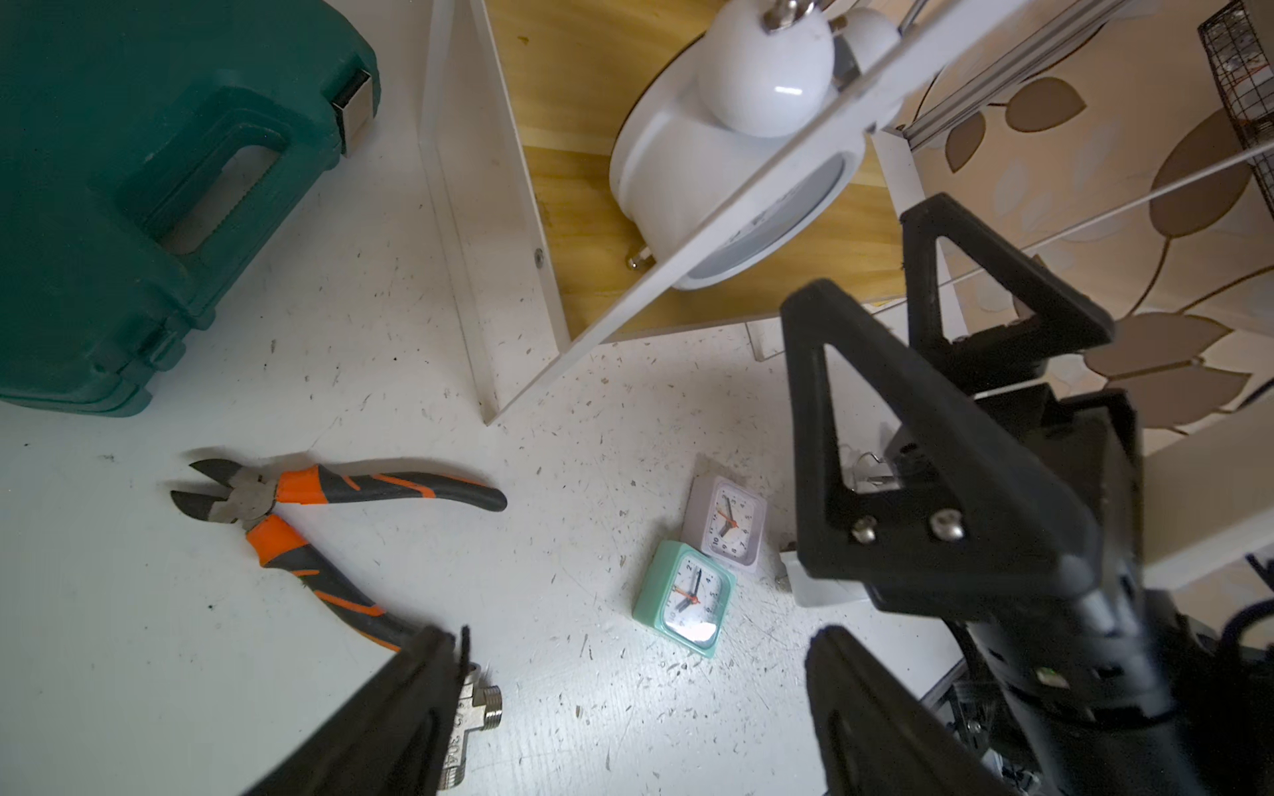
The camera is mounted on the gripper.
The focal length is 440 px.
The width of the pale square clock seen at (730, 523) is 6.9cm.
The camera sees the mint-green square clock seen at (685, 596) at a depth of 31.7cm.
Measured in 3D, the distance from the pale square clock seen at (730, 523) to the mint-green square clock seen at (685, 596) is 6.9cm.
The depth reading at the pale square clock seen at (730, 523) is 35.9cm.
